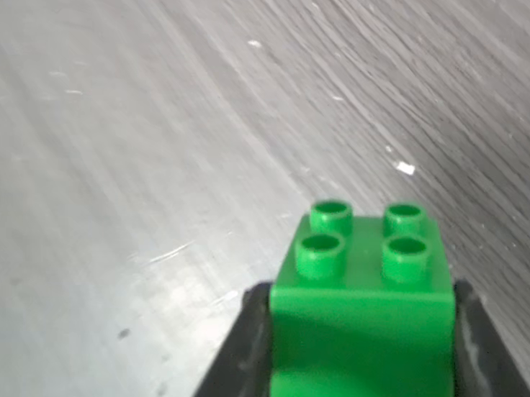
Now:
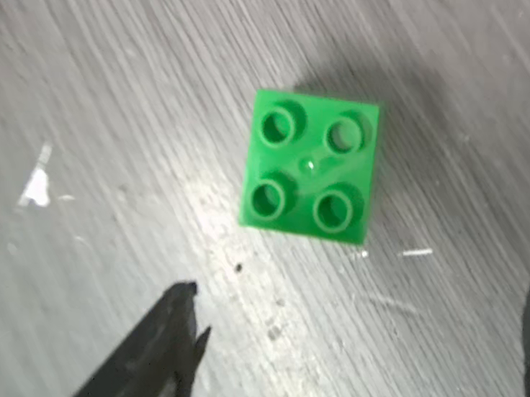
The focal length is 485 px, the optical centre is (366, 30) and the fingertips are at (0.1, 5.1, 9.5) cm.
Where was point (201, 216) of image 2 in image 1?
[88, 292]
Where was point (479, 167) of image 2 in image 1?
[321, 192]
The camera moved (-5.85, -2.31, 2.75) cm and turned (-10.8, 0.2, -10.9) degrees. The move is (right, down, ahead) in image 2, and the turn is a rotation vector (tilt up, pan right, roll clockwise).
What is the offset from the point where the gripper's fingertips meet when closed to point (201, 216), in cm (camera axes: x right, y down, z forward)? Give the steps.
In image 1: (88, 292)
Lens distortion: small
Without the rotation = (88, 292) rotated by (10.8, -0.2, 10.9) degrees = (71, 133)
Parallax in x = 71 - 201 = -130 px
Pixels from centre = 71 - 366 = -295 px
Depth = (focal length * move right - pixels from centre * move ahead) / parallax = (485 * (-5.85) - (-295) * 2.75) / (-130) = (-2837.25 - (-811.25)) / (-130) = -2026 / (-130) = 15.6 cm
Right of the camera: about -5.3 cm
Down from the camera: about 5.6 cm
From the fingertips = (right, down, depth) - fingertips = (-5.3, 5.6, 15.6) - (0.1, 5.1, 9.5) = (-5.4, 0.5, 6.1) cm
Is that point where the fingertips would close? no
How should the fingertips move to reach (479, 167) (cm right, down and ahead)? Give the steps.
In image 1: (321, 192)
Lens distortion: small
Without the rotation = (321, 192) rotated by (10.8, -0.2, 10.9) degrees = (301, 85)
Parallax in x = 301 - 479 = -178 px
Pixels from centre = 301 - 366 = -65 px
Depth = (focal length * move right - pixels from centre * move ahead) / parallax = (485 * (-5.85) - (-65) * 2.75) / (-178) = (-2837.25 - (-178.75)) / (-178) = -2658.5 / (-178) = 14.9 cm
Right of the camera: about 3.5 cm
Down from the camera: about 3.9 cm
From the fingertips = (right, down, depth) - fingertips = (3.5, 3.9, 14.9) - (0.1, 5.1, 9.5) = (3.4, -1.2, 5.4) cm
Is that point where the fingertips would close? no
